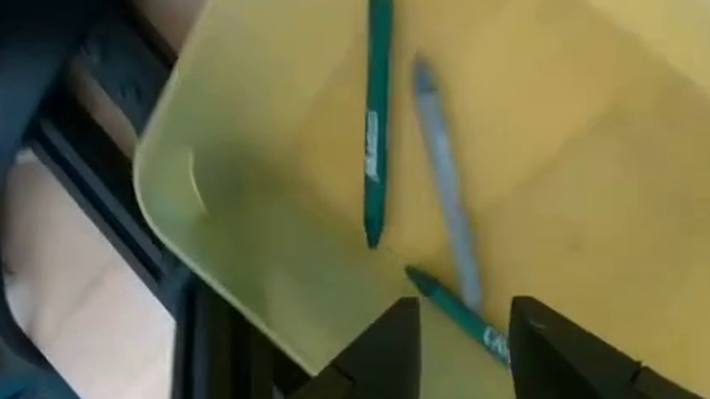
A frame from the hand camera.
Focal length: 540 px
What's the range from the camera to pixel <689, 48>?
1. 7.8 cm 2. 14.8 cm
2.
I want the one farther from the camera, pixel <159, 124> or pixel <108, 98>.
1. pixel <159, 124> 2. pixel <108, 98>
2.
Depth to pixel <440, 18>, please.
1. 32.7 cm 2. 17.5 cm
2.
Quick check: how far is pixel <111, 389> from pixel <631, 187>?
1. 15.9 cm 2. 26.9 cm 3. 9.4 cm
2.
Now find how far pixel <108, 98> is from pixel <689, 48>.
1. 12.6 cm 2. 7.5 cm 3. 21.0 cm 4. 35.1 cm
3.
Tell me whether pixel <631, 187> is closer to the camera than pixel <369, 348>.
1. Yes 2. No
2.
